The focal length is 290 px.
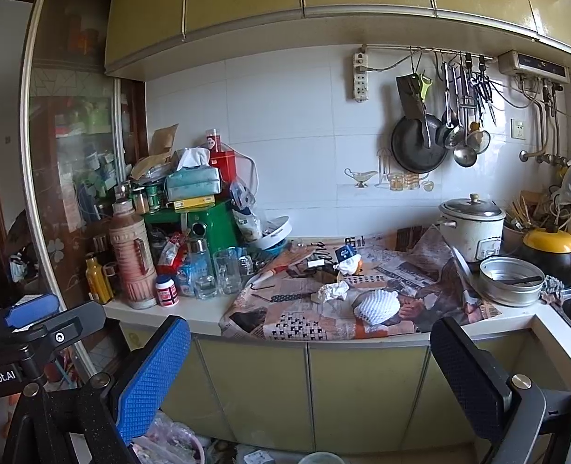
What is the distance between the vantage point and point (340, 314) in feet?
2.279

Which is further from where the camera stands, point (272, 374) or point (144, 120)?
point (144, 120)

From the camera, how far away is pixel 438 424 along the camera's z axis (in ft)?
2.369

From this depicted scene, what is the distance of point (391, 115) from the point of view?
96.3cm

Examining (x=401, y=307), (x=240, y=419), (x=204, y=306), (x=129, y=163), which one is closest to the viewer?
(x=401, y=307)

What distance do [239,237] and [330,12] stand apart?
0.864 m

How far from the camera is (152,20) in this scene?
28.43 inches

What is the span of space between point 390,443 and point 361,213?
3.026ft

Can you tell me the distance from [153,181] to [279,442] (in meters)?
1.112

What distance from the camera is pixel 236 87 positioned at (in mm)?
1042

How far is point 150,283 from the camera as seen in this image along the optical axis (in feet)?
2.586

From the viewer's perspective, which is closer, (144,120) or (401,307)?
(401,307)

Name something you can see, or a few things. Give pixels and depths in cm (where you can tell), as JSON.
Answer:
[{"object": "rice cooker", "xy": [471, 230], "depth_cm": 75.1}, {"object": "pink basin", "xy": [171, 461], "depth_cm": 73.2}, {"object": "wad", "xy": [348, 265], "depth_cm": 85.0}, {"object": "metal pan", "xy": [509, 280]}, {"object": "crumpled paper", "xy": [332, 291], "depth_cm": 73.8}, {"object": "foam net", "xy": [377, 307]}]

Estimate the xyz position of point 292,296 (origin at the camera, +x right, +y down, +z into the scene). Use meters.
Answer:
(0.018, 0.186, 0.810)

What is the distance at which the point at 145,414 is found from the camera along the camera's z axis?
0.073 meters

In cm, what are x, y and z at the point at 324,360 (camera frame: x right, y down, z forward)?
(10.0, 34.2, 69.9)

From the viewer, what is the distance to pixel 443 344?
9.1 cm

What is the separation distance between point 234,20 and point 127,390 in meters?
0.947
